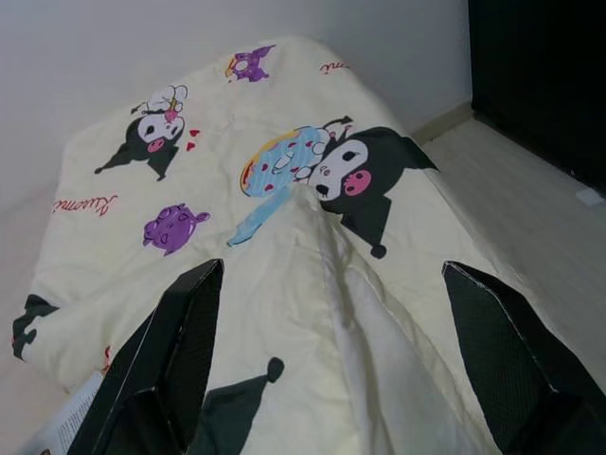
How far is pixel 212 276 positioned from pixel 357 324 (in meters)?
0.24

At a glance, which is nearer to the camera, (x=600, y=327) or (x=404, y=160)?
(x=404, y=160)

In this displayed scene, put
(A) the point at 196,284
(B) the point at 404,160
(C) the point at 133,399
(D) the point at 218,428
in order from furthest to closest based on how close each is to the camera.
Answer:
(B) the point at 404,160 → (D) the point at 218,428 → (A) the point at 196,284 → (C) the point at 133,399

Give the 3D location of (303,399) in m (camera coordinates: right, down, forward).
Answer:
(0.002, 0.132, 0.287)

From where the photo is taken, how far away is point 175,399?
73mm

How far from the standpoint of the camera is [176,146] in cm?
74.8

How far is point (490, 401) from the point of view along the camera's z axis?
8.6 cm

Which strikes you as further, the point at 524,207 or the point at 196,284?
the point at 524,207

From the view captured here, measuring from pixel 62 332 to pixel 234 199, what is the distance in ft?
0.93

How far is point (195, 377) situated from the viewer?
83 mm

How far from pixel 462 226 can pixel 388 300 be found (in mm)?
115

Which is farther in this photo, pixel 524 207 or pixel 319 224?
pixel 524 207

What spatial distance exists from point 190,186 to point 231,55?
0.37 meters

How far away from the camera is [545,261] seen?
0.88 m

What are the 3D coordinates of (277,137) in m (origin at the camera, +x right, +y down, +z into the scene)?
(-0.039, -0.142, 0.649)

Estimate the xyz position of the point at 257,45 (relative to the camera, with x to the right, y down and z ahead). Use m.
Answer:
(-0.098, -0.392, 0.858)

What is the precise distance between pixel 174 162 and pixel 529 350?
0.71 metres

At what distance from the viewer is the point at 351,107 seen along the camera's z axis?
2.030 ft

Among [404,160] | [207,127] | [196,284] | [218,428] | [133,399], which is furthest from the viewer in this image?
[207,127]

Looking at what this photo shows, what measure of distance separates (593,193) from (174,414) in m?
1.13

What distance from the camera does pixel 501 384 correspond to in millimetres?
82

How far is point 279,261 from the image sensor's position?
367mm

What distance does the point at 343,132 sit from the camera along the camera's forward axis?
1.935ft
